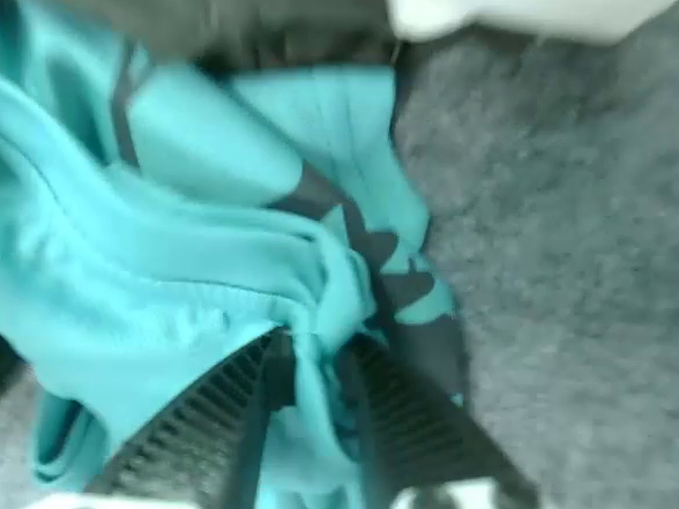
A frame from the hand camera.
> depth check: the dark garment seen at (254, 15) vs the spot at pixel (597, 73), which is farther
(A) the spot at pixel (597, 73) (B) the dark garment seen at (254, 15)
A
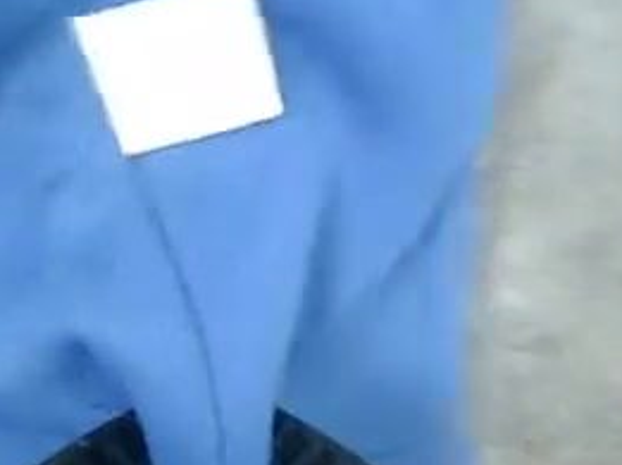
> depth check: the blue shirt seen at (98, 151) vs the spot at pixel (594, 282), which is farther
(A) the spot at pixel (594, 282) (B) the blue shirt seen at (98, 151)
A
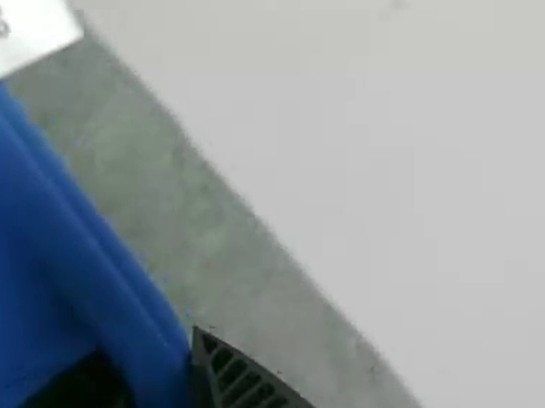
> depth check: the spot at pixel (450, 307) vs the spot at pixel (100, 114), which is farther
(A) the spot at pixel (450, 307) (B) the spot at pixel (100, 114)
A
